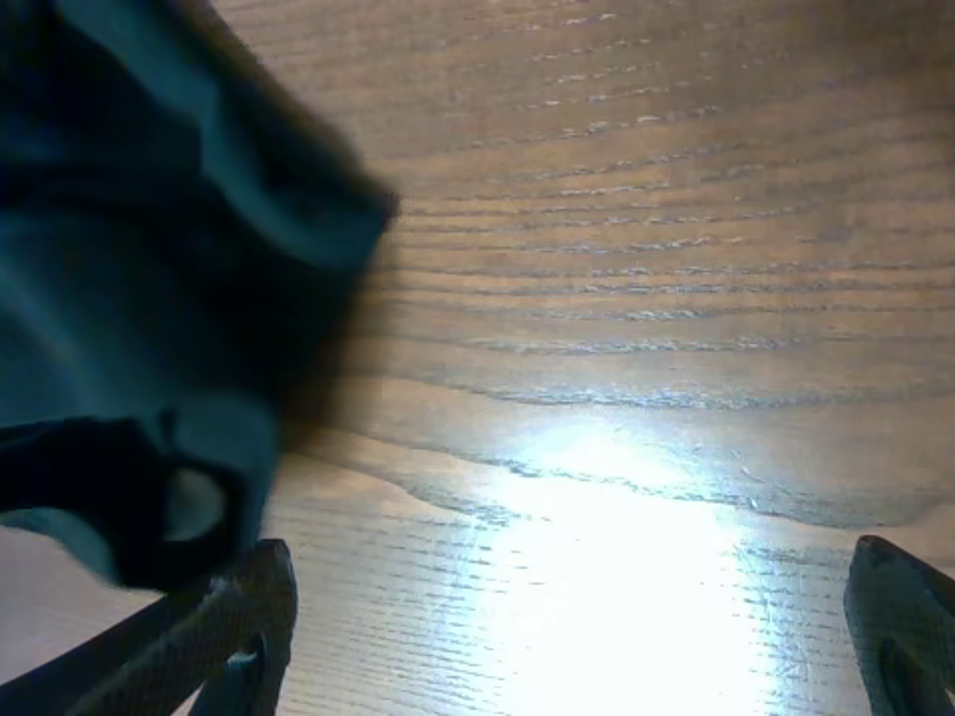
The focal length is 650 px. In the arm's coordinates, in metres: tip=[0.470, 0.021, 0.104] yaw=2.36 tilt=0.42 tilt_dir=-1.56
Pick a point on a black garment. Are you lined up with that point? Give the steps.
Black garment: pixel (160, 227)
Going straight down, the gripper lands at: (678, 419)
Gap right in the image ≈ -0.196 m
Gap up in the image ≈ 0.061 m
Image right, in the arm's axes = (cos(yaw), sin(yaw)) = (cos(2.36), sin(2.36)) = (-0.710, 0.704)
Image up, in the arm's axes = (-sin(yaw), cos(yaw)) = (-0.704, -0.710)
Move = gap right · image right + gap up · image up = -0.196 · (-0.710, 0.704) + 0.061 · (-0.704, -0.710) = (0.096, -0.181) m
Goal = tip + move = (0.470, 0.021) + (0.096, -0.181) = (0.566, -0.160) m
Length of the move = √(0.096² + (-0.181)²) = 0.205 m
Lined up (within 0.02 m)? 0.205 ≥ 0.02, so no
